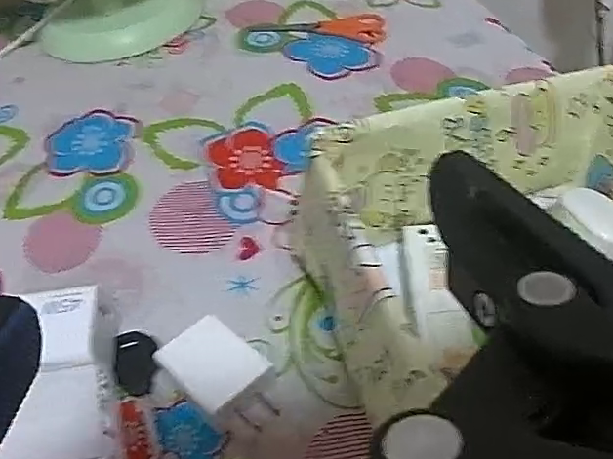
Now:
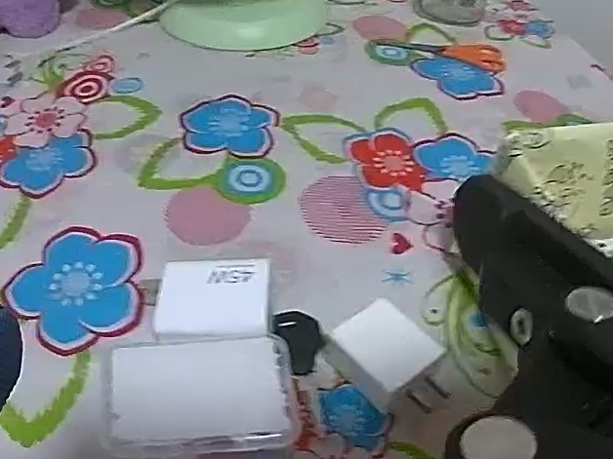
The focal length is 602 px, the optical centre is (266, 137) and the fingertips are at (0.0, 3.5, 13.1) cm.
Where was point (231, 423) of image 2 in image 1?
[64, 450]
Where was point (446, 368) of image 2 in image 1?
[286, 380]
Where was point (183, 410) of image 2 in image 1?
[25, 439]
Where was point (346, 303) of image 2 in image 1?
[184, 319]
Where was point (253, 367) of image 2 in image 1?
[79, 395]
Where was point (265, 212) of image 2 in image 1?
[116, 231]
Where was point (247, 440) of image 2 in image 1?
out of view
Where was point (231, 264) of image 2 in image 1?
[63, 294]
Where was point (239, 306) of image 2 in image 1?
[68, 335]
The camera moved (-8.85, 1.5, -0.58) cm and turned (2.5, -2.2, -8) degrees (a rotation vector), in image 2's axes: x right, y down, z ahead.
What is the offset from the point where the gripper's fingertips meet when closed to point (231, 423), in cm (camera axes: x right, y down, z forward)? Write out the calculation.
In image 1: (64, 450)
Lens distortion: too large to triangulate
Estimated depth ~ 23.0 cm
Right of the camera ~ -1.4 cm
Down from the camera ~ 11.9 cm
From the fingertips = (right, down, depth) - fingertips = (-1.4, 11.9, 23.0) - (0.0, 3.5, 13.1) = (-1.4, 8.4, 9.9) cm
Would closing now pinch that exact spot? no
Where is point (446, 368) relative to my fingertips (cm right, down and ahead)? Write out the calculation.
In image 1: (286, 380)
Lens distortion: too large to triangulate
Estimated depth ~ 28.3 cm
Right of the camera ~ 9.2 cm
Down from the camera ~ 11.9 cm
From the fingertips = (right, down, depth) - fingertips = (9.2, 11.9, 28.3) - (0.0, 3.5, 13.1) = (9.2, 8.4, 15.2) cm
Would closing now pinch that exact spot? no
